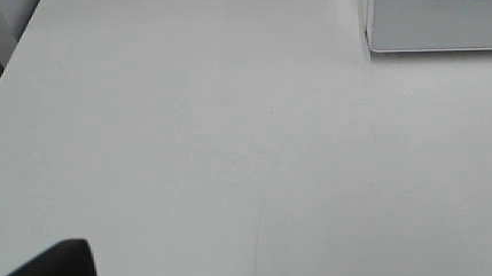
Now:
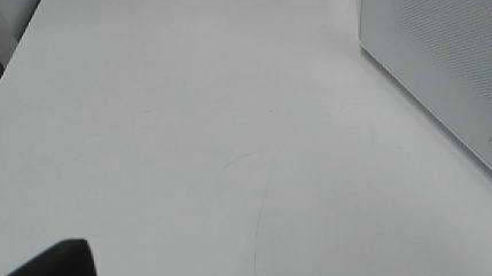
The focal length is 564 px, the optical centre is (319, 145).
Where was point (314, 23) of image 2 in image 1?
[315, 23]
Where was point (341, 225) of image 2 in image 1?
[342, 226]
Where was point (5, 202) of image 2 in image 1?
[3, 203]
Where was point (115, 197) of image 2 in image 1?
[114, 198]
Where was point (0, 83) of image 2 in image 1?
out of view
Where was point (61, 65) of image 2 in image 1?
[60, 65]
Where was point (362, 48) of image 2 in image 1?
[368, 49]
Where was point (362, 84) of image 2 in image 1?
[364, 84]
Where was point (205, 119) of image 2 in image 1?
[206, 120]
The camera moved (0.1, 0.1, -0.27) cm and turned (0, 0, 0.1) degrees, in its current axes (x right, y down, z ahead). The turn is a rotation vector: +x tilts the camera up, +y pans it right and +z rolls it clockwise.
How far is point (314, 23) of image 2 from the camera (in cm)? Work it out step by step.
In image 1: (315, 23)
Lens distortion: small
Without the rotation = (315, 23) rotated by (0, 0, -0.1) degrees = (315, 23)
Disparity in x = 315 - 314 = 1 px, too small to triangulate
Depth ≈ 58.1 cm
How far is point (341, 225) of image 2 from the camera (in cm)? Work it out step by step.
In image 1: (342, 226)
Lens distortion: small
Without the rotation = (342, 226) rotated by (0, 0, -0.1) degrees = (342, 226)
Disparity in x = 342 - 341 = 1 px, too small to triangulate
Depth ≈ 42.2 cm
